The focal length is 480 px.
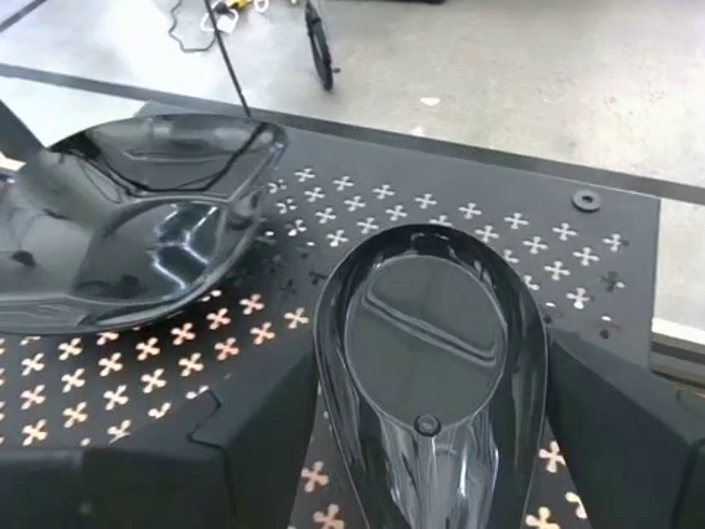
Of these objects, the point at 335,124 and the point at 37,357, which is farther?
the point at 335,124

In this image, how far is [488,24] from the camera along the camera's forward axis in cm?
196.3

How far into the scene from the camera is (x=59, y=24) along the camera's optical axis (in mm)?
2387

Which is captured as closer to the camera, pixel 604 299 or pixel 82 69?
pixel 604 299

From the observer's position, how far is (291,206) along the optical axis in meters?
0.18

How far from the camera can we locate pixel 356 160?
18.4cm

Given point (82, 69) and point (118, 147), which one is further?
point (82, 69)

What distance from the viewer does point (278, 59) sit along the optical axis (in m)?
1.99

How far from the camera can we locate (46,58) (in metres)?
2.22

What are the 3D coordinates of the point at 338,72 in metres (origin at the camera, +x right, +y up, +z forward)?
(-0.051, 0.757, 1.888)

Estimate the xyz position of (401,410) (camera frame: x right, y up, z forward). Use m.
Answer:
(0.010, -0.029, 0.094)

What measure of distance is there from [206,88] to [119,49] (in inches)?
22.94

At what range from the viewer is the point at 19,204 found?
0.15 m

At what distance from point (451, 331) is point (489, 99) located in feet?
5.82

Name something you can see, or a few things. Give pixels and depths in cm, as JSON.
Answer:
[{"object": "teardrop plate", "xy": [426, 338], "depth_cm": 10.1}, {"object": "square-ish plate", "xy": [127, 213], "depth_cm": 16.4}]

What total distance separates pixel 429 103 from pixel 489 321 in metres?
1.74

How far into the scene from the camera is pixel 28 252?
0.15m

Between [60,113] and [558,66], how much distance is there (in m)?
1.95
